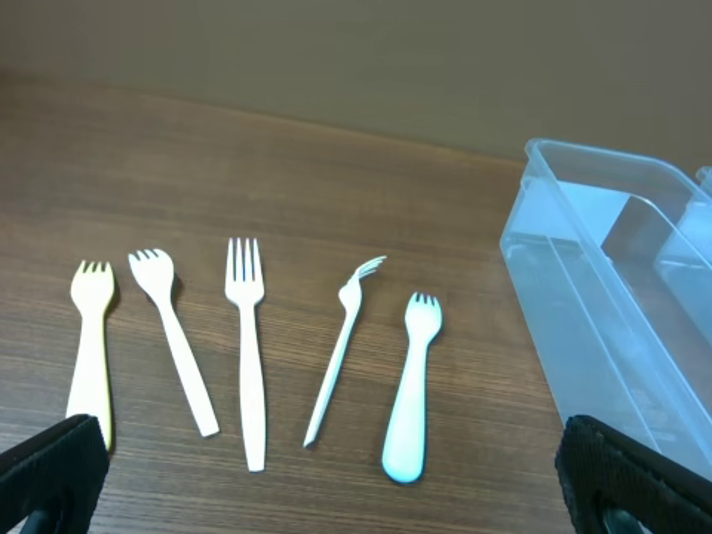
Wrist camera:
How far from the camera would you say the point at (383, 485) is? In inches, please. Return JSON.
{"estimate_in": 9.9}
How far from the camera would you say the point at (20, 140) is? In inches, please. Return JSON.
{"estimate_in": 17.8}
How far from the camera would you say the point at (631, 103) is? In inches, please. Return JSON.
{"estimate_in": 22.5}
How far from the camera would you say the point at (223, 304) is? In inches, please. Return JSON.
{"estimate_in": 13.0}
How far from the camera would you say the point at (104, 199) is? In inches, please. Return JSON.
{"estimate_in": 15.8}
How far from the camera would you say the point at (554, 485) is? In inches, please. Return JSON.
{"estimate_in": 10.7}
